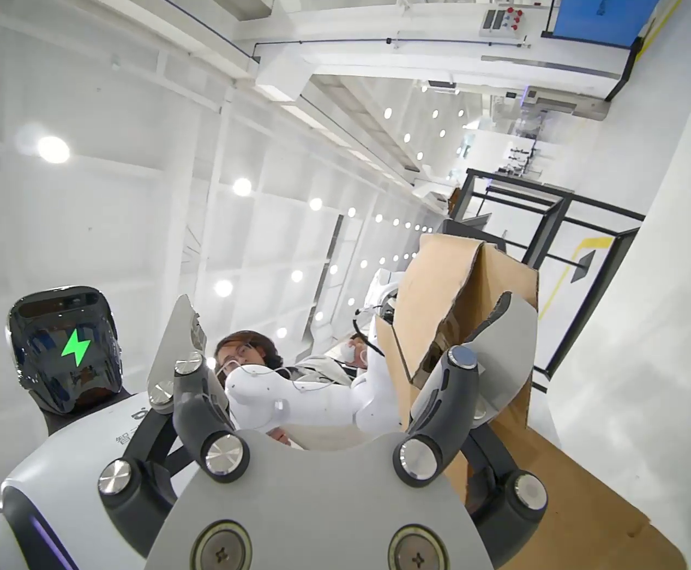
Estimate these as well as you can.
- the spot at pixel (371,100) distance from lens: 390.1 cm
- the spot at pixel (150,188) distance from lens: 277.8 cm
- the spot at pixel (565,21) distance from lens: 225.1 cm
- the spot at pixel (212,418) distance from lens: 7.1 cm
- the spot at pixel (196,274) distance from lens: 343.9 cm
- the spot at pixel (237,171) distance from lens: 340.3 cm
